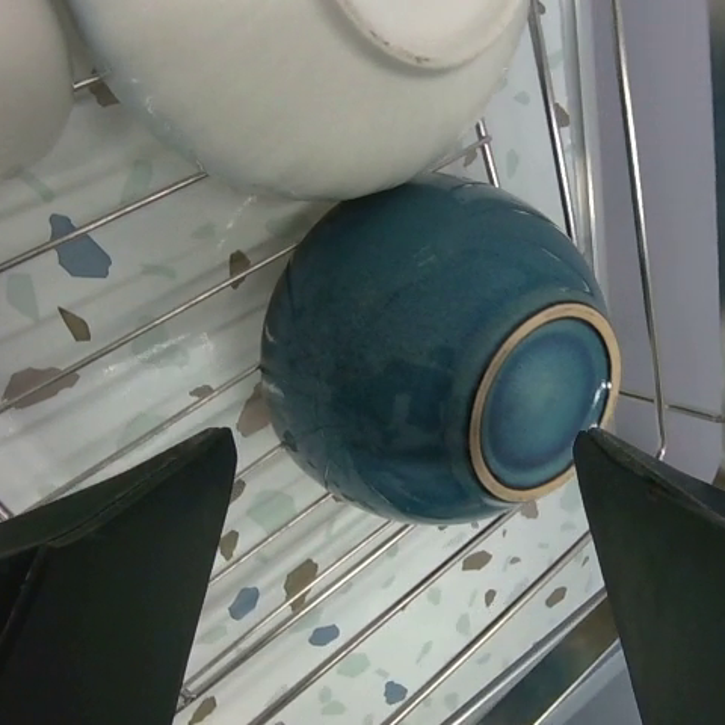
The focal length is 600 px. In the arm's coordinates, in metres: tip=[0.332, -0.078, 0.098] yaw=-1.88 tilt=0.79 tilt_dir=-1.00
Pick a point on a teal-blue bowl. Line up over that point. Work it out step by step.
Teal-blue bowl: pixel (411, 363)
Spot straight below the gripper: (382, 430)
Gap right in the picture ≈ 0.007 m
Gap up in the picture ≈ 0.018 m
Picture right, in the arm's axes = (cos(yaw), sin(yaw)) = (cos(-1.88), sin(-1.88)) = (-0.304, -0.953)
Picture up, in the arm's axes = (-sin(yaw), cos(yaw)) = (0.953, -0.304)
Move = gap right · picture right + gap up · picture up = 0.007 · (-0.304, -0.953) + 0.018 · (0.953, -0.304) = (0.015, -0.012) m
New position = tip + move = (0.332, -0.078) + (0.015, -0.012) = (0.347, -0.090) m
Distance to move = √(0.015² + (-0.012)²) = 0.019 m
Already lined up (within 0.02 m)? 0.019 < 0.02, so yes
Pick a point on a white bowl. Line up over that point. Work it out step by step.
White bowl: pixel (290, 91)
Spot straight below the gripper: (382, 430)
Gap right in the picture ≈ -0.022 m
Gap up in the picture ≈ 0.080 m
Picture right, in the arm's axes = (cos(yaw), sin(yaw)) = (cos(-1.88), sin(-1.88)) = (-0.304, -0.953)
Picture up, in the arm's axes = (-sin(yaw), cos(yaw)) = (0.953, -0.304)
Move = gap right · picture right + gap up · picture up = -0.022 · (-0.304, -0.953) + 0.080 · (0.953, -0.304) = (0.083, -0.003) m
New position = tip + move = (0.332, -0.078) + (0.083, -0.003) = (0.415, -0.081) m
Distance to move = √(0.083² + (-0.003)²) = 0.083 m
Already lined up (within 0.02 m)? 0.083 ≥ 0.02, so no
